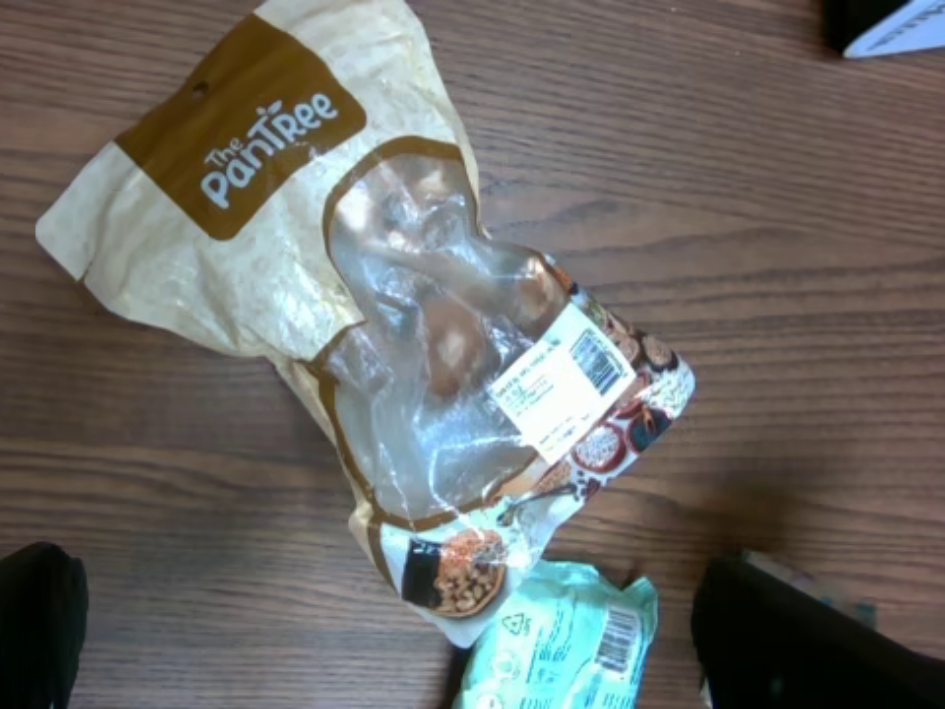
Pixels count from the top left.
the snack bag seen at <266, 227> L/R of the fingertips	Left
forward end effector travel left to the white barcode label seen at <554, 392>	13.2 cm
the little green packet distance from fingertips	19.7 cm
side offset from the fingertips to the white barcode label seen at <554, 392>	Right 6.2 cm
the snack bag seen at <266, 227> distance along gripper axis	12.6 cm
